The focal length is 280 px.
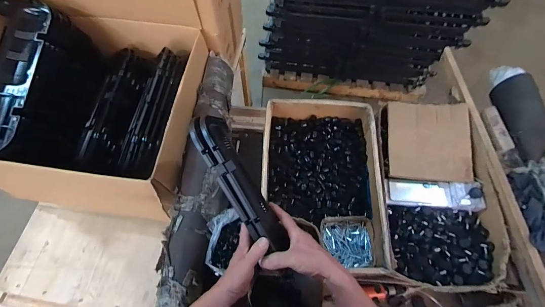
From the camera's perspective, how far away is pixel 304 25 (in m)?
1.813

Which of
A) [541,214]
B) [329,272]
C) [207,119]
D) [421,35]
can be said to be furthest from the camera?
[421,35]

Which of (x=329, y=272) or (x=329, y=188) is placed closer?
(x=329, y=272)

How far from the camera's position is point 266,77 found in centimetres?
195.6

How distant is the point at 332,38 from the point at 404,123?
103.9 centimetres

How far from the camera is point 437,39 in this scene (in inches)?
66.24

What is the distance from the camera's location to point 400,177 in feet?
2.961

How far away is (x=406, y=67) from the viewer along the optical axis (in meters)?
1.863

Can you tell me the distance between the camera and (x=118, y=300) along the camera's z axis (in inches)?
34.04

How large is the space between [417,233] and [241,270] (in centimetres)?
59.1

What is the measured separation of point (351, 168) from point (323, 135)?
149 millimetres

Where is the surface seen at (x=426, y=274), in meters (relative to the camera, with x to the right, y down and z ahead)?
(0.421, 0.331, 0.779)

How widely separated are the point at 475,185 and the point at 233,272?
0.789 meters

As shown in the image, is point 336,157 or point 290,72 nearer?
point 336,157

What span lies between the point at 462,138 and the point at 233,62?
0.910m

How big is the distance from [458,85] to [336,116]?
0.440m

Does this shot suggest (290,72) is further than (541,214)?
Yes

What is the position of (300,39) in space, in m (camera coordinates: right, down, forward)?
(0.183, -0.754, 1.888)

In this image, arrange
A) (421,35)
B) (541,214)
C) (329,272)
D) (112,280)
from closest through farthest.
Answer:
(329,272) < (541,214) < (112,280) < (421,35)

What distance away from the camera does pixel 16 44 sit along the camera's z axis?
838 mm

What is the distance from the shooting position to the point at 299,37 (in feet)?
6.192

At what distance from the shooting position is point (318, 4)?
1388mm

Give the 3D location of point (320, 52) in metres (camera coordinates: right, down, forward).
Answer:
(0.313, -0.658, 1.865)
